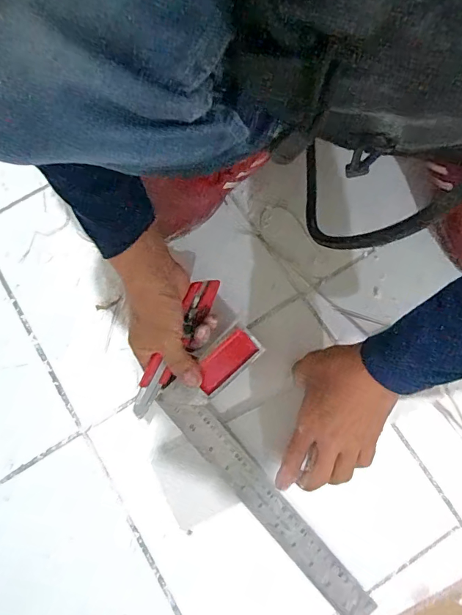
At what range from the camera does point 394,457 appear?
0.469 metres

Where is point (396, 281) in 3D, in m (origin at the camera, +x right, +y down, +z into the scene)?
(0.201, -0.032, 0.517)

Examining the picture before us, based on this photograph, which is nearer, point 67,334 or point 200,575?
point 200,575

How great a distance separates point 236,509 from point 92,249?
0.352 meters

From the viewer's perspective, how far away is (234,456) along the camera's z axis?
44.2cm

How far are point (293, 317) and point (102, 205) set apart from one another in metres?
0.252

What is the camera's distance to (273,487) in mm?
442

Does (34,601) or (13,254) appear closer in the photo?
(34,601)

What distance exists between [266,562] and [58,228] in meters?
0.466

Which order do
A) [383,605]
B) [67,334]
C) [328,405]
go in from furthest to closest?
[67,334], [383,605], [328,405]

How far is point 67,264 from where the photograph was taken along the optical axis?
1.747 ft

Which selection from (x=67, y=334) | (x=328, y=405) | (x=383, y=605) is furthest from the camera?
(x=67, y=334)

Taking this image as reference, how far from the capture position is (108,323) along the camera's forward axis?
51.5 centimetres

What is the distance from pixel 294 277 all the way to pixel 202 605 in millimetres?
374

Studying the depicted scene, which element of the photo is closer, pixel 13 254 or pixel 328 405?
pixel 328 405

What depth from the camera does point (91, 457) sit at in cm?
48.1

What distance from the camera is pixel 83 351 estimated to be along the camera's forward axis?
509 mm

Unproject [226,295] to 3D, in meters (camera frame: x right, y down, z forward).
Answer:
(-0.005, -0.015, 0.522)

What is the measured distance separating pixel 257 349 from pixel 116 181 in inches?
8.61

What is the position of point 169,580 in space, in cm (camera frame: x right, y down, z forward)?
(-6.5, 28.7, 44.6)

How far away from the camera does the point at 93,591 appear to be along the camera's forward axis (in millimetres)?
446

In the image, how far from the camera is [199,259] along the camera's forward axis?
530 mm

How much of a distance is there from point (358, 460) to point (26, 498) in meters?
0.361
